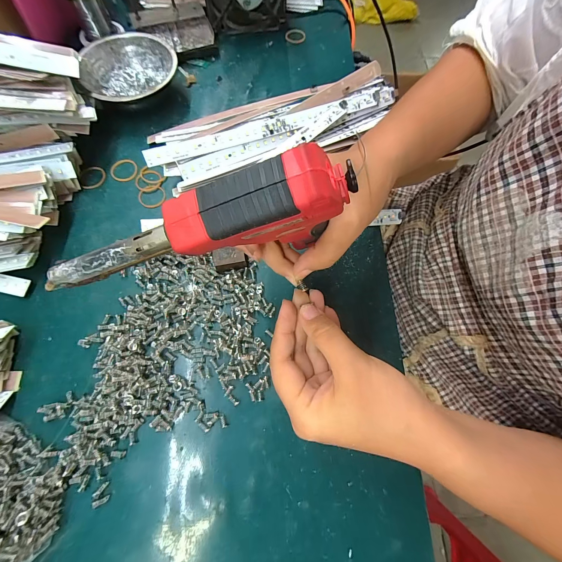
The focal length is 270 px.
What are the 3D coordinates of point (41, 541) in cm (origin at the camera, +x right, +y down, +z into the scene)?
(-17.6, 19.2, 19.5)

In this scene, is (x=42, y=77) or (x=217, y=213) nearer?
(x=217, y=213)

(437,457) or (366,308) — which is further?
(366,308)

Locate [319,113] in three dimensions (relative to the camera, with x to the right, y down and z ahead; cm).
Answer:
(4.6, -20.1, 31.9)

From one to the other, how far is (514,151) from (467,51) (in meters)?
0.13

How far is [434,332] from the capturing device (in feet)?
1.02

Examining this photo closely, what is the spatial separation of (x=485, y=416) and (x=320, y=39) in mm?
571

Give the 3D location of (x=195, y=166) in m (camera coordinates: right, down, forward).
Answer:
(-0.095, -0.127, 0.295)

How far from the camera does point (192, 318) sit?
264 mm

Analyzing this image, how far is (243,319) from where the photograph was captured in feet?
0.87

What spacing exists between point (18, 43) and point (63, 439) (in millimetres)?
402

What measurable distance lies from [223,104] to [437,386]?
0.46 meters

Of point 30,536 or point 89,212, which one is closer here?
point 30,536

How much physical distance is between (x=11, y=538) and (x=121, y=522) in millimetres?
70

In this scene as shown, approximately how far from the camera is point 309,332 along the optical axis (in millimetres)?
190

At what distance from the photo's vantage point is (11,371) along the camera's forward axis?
24.3cm

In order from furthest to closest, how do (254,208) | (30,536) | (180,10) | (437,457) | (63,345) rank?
(180,10) > (63,345) > (30,536) > (437,457) > (254,208)

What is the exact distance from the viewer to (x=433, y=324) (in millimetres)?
310

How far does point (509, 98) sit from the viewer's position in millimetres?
251

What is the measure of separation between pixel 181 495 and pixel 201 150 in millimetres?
329

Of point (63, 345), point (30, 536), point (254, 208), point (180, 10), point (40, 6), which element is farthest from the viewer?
point (180, 10)

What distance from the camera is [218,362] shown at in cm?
25.3

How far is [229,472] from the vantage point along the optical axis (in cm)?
22.3
